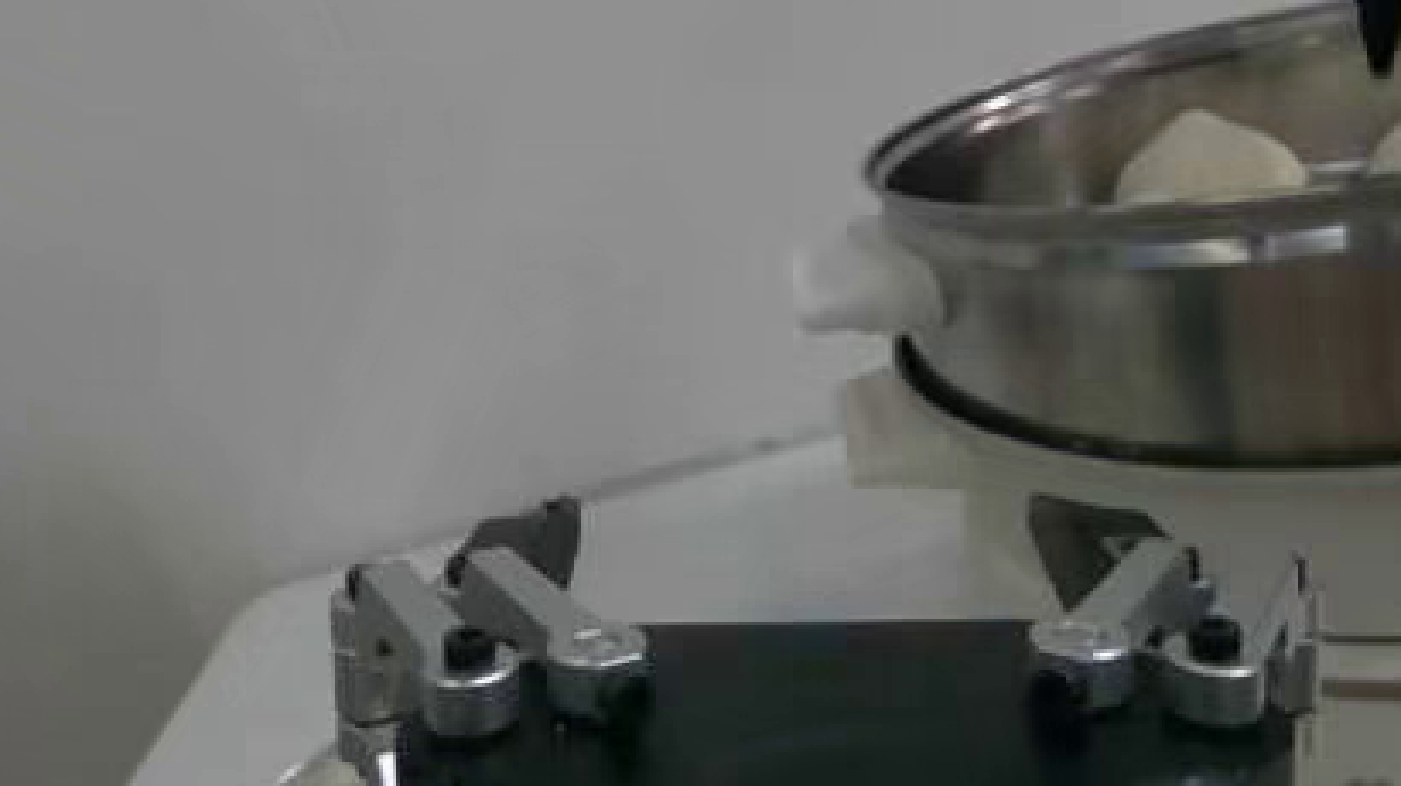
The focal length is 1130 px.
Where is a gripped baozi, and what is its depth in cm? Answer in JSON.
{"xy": [1204, 158], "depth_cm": 44.2}
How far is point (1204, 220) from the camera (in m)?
0.275
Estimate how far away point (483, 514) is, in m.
0.726
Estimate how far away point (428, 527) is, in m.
0.725
